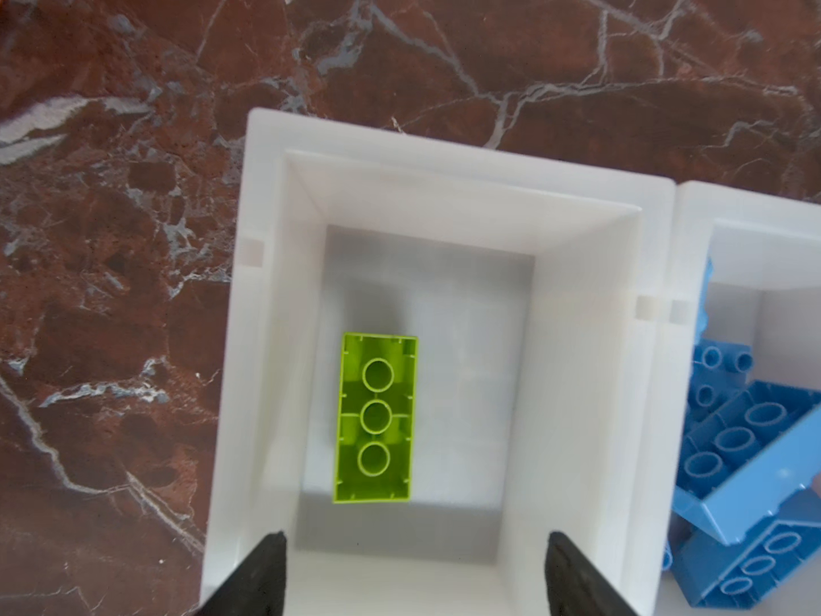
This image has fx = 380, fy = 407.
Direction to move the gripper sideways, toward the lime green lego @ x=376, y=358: left.
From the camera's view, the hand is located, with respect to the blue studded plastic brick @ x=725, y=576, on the left.
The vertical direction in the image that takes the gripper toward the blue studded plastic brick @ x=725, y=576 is down.
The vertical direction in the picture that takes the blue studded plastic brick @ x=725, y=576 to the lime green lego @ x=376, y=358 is up.
